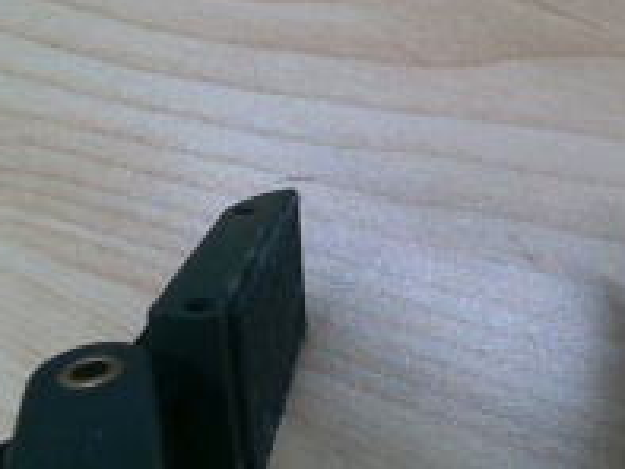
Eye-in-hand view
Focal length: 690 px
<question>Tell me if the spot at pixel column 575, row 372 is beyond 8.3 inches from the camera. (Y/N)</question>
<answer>N</answer>
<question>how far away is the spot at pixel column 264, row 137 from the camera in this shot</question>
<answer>about 13.0 centimetres</answer>
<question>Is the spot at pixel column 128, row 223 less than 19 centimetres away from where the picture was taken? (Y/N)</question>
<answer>Y</answer>
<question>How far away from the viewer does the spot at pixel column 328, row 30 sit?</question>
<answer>about 14.1 centimetres</answer>
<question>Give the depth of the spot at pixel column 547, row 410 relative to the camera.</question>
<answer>about 10.0 centimetres</answer>
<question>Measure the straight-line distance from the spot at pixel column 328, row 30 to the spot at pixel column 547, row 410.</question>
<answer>about 8.6 centimetres</answer>
